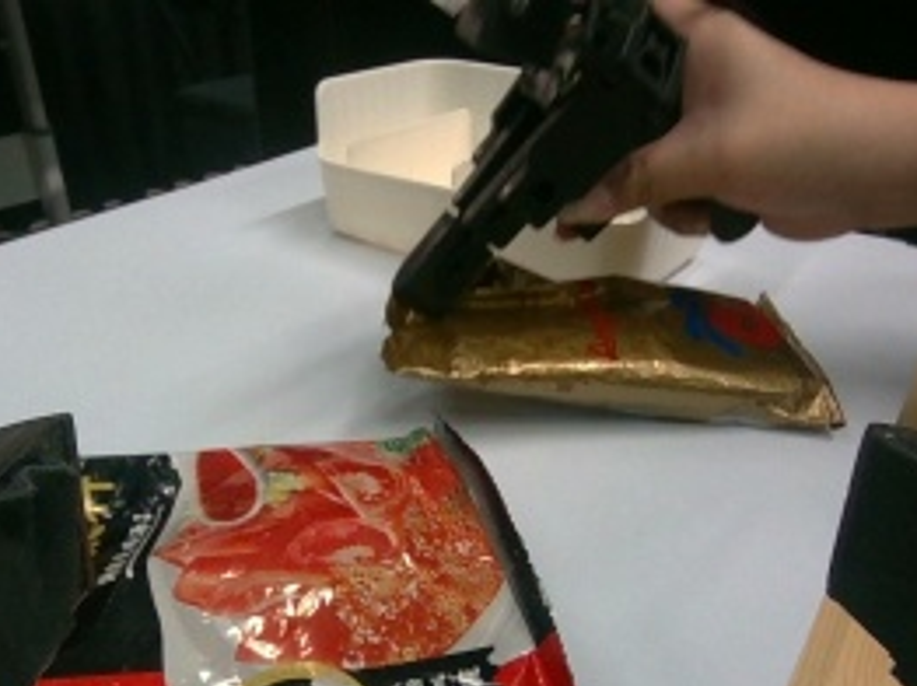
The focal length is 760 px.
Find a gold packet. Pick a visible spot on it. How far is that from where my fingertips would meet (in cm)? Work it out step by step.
Where the fingertips would meet: pixel (458, 464), depth ≈ 11.2 cm
Gold packet: pixel (614, 341), depth ≈ 31.4 cm
Ahead = object depth − fingertip depth = 31.4 − 11.2 = 20.2 cm
Right of the fingertips ≈ 8.4 cm
Down from the fingertips ≈ -3.9 cm
Straight-line distance = √(ahead² + right² + down²) = √(20.2² + 8.4² + (-3.9)²) = 22.2 cm
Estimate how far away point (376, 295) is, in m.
0.428
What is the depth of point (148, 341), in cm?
38.2
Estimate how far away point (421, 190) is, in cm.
42.9
